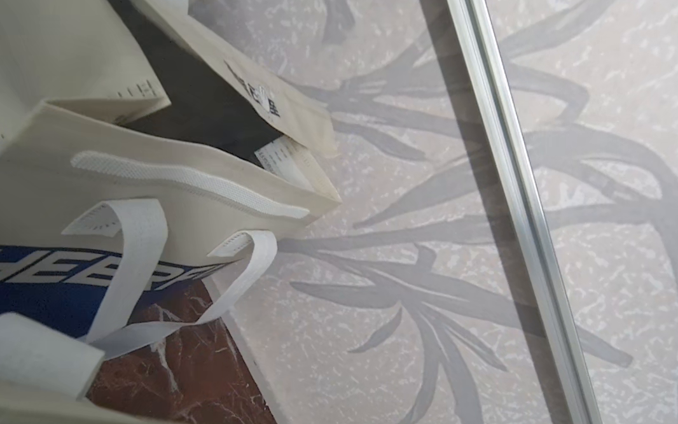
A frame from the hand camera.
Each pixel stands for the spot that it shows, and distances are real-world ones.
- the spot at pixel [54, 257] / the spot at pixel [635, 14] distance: 46.7 cm
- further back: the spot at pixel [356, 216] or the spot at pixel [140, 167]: the spot at pixel [356, 216]
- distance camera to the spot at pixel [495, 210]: 46.3 cm
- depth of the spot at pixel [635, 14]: 39.1 cm
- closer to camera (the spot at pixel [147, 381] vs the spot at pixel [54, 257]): the spot at pixel [54, 257]
